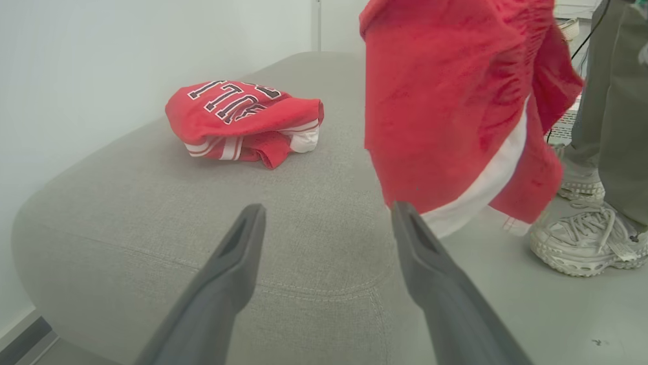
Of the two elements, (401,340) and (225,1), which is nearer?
(401,340)

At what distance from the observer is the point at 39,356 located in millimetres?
573

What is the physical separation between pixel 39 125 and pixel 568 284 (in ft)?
3.604

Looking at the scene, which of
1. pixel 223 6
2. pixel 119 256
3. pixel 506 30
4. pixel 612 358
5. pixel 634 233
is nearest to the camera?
pixel 506 30

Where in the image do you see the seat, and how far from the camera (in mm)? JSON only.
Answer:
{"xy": [299, 226], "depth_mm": 346}

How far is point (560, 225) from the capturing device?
0.700 m

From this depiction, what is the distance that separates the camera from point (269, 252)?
0.326 meters

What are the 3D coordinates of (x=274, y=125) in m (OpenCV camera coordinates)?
(-0.062, -0.072, 0.407)

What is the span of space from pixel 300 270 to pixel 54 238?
309mm

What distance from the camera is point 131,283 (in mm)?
343

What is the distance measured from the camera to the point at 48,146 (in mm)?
579

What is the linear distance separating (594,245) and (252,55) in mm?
1114

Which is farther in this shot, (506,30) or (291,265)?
(291,265)

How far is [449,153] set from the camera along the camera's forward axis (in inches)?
7.37

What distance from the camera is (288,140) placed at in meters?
0.442

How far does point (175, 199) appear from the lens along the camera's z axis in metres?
0.386

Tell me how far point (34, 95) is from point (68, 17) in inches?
5.94

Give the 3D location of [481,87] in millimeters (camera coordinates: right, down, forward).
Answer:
(88, -53, 172)
